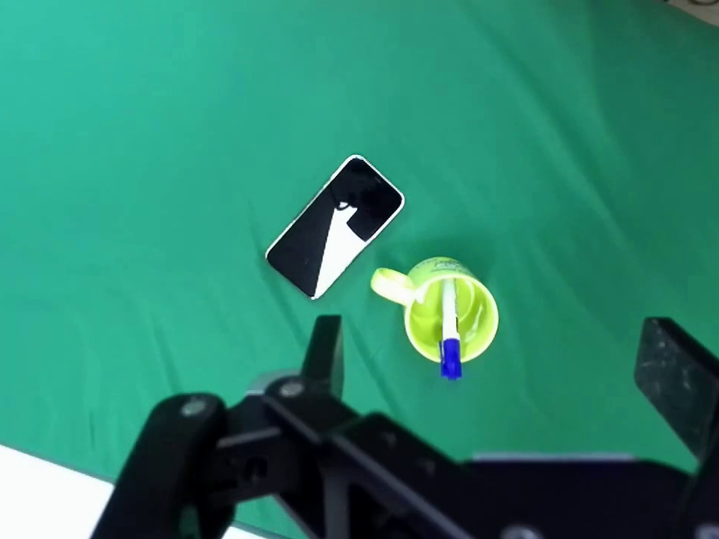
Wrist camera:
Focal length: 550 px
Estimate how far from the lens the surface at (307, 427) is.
It's 0.102 m away.

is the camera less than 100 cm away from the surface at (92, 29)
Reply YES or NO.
YES.

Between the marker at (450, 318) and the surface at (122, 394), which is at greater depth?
The surface at (122, 394) is farther.

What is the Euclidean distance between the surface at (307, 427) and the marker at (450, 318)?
Around 0.430 m.

